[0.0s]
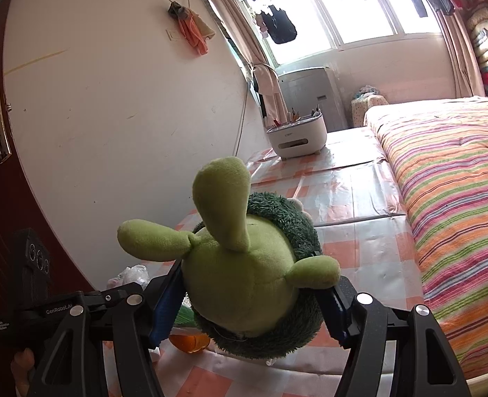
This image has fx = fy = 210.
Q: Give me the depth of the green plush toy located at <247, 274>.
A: ~8.2 cm
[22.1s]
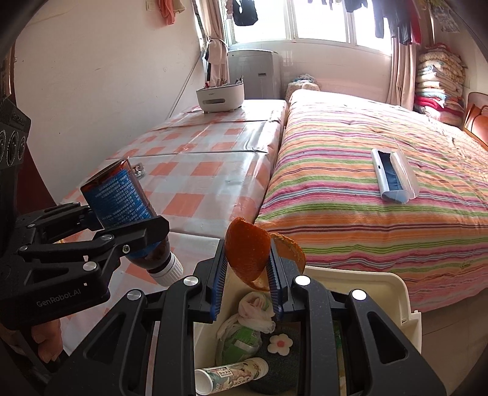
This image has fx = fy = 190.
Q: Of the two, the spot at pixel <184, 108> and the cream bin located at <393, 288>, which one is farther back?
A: the spot at pixel <184, 108>
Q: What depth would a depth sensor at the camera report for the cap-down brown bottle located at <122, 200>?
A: ~10.0 cm
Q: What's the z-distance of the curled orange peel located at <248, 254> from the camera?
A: ~9.4 cm
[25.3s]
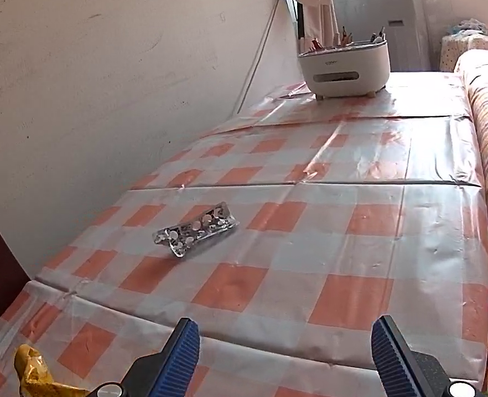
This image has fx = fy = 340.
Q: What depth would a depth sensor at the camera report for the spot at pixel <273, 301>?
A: ~26.8 cm
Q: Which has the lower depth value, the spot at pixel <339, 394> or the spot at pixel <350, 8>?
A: the spot at pixel <339, 394>
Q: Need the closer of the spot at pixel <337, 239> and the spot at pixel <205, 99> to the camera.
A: the spot at pixel <337, 239>
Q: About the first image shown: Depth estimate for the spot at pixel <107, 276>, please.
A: ~56.1 cm
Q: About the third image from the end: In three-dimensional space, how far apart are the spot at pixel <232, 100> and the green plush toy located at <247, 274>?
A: ~137.9 cm
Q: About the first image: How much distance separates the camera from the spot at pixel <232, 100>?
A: ~128.9 cm
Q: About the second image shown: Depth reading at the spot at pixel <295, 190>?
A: ~29.8 cm
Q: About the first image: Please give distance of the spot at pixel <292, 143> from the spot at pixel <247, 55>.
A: ~118.0 cm
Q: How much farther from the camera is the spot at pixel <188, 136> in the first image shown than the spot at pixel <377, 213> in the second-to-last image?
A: 72.0 cm
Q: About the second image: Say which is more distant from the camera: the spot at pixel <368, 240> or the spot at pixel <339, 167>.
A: the spot at pixel <339, 167>
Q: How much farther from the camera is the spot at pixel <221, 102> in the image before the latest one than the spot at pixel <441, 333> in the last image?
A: 52.8 cm
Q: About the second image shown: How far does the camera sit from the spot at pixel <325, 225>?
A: ~23.6 cm
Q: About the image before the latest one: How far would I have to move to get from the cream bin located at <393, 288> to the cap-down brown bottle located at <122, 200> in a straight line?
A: ~26.6 cm
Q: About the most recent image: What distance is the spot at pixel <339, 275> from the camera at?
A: ~27.0 cm
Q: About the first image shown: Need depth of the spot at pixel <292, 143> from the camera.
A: ~69.8 cm
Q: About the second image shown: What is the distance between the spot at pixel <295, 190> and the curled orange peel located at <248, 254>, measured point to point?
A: ~22.3 cm
